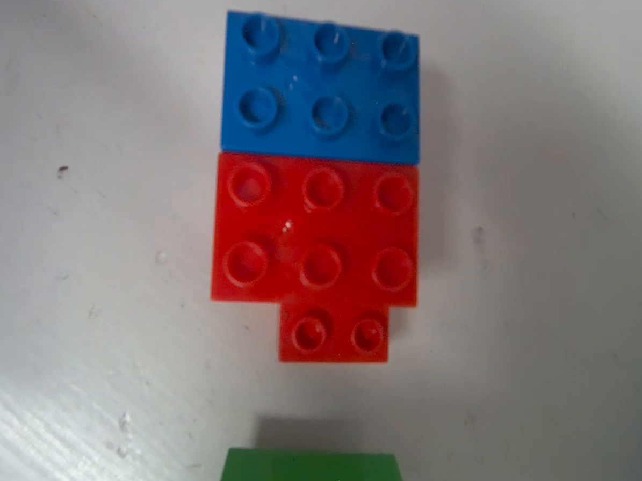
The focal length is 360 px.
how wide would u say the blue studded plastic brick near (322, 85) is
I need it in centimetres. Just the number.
2.9
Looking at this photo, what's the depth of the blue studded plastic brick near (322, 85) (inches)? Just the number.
3.2
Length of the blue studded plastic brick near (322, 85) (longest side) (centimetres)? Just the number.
4.5
